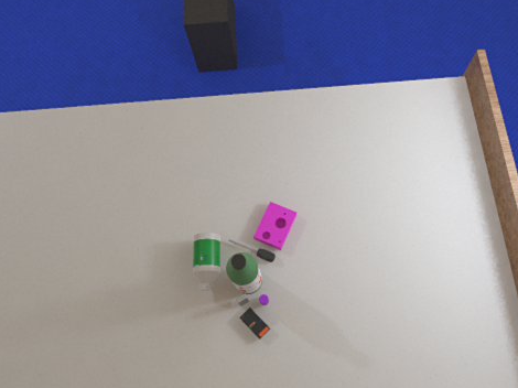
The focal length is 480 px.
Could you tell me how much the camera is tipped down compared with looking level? 69°
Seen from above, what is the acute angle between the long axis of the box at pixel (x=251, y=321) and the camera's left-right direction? 46°
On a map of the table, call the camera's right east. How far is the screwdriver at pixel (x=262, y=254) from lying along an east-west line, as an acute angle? 24°
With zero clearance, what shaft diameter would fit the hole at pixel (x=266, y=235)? 2 centimetres
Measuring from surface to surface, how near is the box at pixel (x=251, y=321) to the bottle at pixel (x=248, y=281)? 3 centimetres
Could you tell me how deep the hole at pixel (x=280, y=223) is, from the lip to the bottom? 2 centimetres
